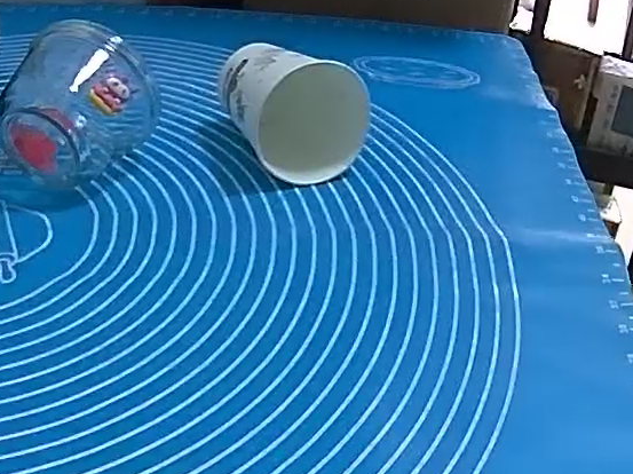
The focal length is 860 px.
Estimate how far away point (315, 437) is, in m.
0.316
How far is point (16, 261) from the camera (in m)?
0.397
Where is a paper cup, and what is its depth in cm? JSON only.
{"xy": [302, 113], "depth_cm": 43.3}
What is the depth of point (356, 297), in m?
0.382
